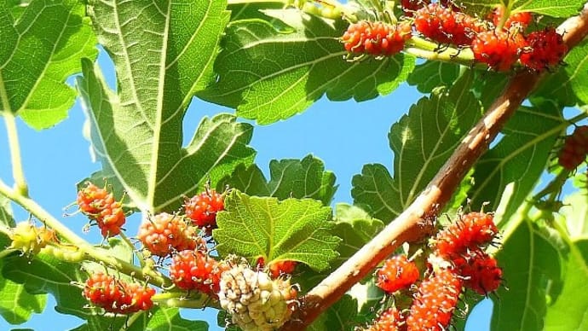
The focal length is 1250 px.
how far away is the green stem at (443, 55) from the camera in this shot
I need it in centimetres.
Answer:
41.9
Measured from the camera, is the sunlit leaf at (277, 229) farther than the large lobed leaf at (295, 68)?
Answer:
no
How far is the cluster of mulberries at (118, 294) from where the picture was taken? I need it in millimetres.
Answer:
375
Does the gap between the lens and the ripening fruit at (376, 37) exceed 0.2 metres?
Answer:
yes
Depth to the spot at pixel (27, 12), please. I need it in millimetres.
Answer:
412
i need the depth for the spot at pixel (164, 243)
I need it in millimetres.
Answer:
376
